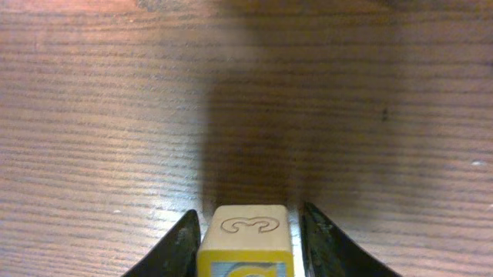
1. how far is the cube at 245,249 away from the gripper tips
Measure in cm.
2.4
